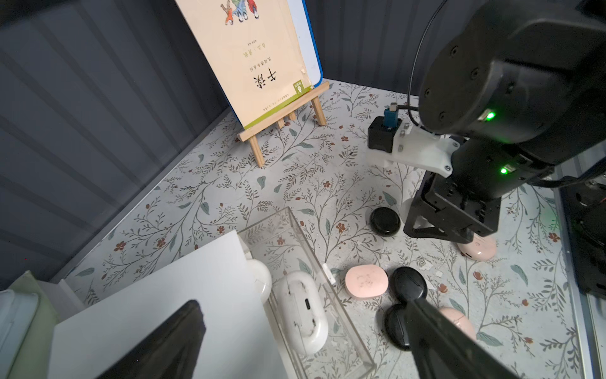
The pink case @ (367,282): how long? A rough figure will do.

Roughly 59 mm

